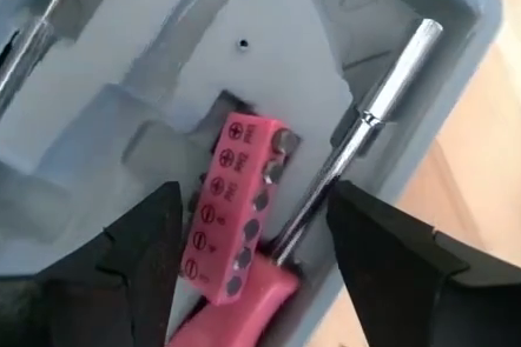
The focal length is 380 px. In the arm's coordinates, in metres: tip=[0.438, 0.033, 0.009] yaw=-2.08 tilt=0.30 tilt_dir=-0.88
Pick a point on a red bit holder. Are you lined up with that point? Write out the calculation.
Red bit holder: at (257, 141)
Spot straight below the gripper: (261, 208)
Offset right in the picture ≈ -0.003 m
Offset up in the picture ≈ 0.019 m
Picture right, in the arm's axes = (cos(yaw), sin(yaw)) = (cos(-2.08), sin(-2.08)) = (-0.487, -0.873)
Picture up, in the arm's axes = (-sin(yaw), cos(yaw)) = (0.873, -0.487)
Move = offset right * picture right + offset up * picture up = -0.003 * (-0.487, -0.873) + 0.019 * (0.873, -0.487) = (0.018, -0.007) m
Goal = tip + move = (0.438, 0.033) + (0.018, -0.007) = (0.456, 0.026) m
Distance to move = sqrt(0.018^2 + (-0.007)^2) = 0.019 m
Lined up (within 0.02 m)? 0.019 < 0.02, so yes
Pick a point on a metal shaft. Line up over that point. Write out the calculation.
Metal shaft: at (375, 106)
Spot straight below the gripper: (261, 208)
Offset right in the picture ≈ 0.033 m
Offset up in the picture ≈ 0.029 m
Picture right, in the arm's axes = (cos(yaw), sin(yaw)) = (cos(-2.08), sin(-2.08)) = (-0.487, -0.873)
Picture up, in the arm's axes = (-sin(yaw), cos(yaw)) = (0.873, -0.487)
Move = offset right * picture right + offset up * picture up = 0.033 * (-0.487, -0.873) + 0.029 * (0.873, -0.487) = (0.009, -0.043) m
Goal = tip + move = (0.438, 0.033) + (0.009, -0.043) = (0.447, -0.010) m
Distance to move = sqrt(0.009^2 + (-0.043)^2) = 0.044 m
Lined up to begin with (within 0.02 m)? 0.044 >= 0.02, so no
